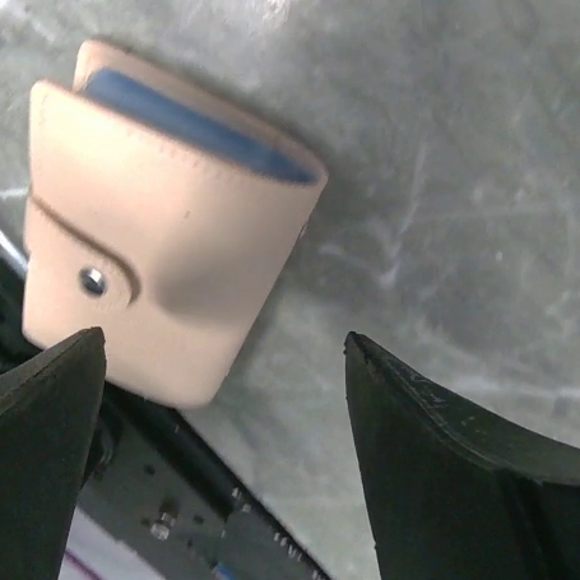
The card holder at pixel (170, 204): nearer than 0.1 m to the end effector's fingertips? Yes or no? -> Yes
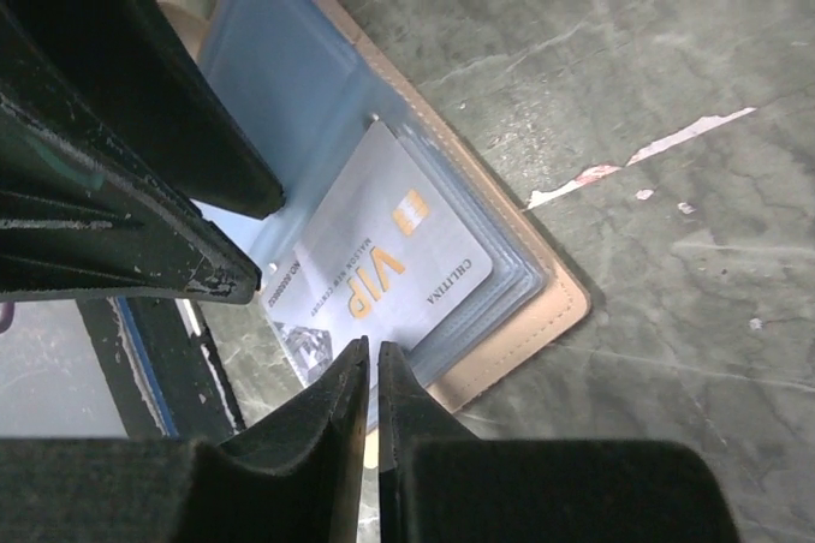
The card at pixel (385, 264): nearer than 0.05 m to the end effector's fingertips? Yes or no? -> Yes
